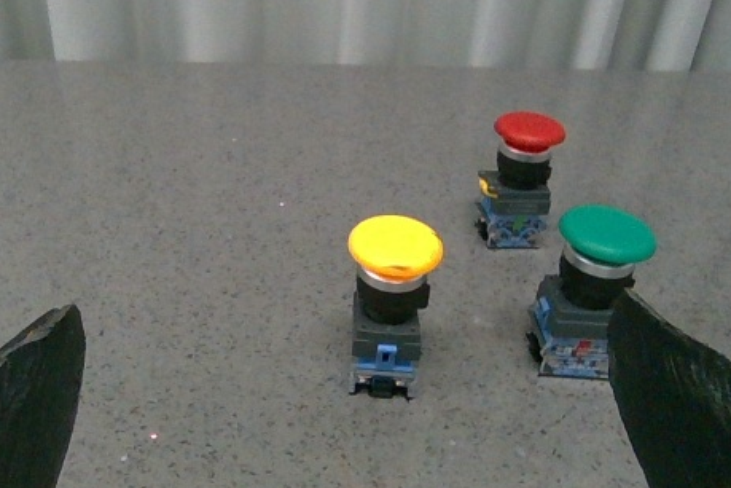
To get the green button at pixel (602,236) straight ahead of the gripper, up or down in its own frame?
down
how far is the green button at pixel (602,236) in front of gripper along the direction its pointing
about 0.140 m
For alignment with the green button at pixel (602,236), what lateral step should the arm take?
0.127 m to the right
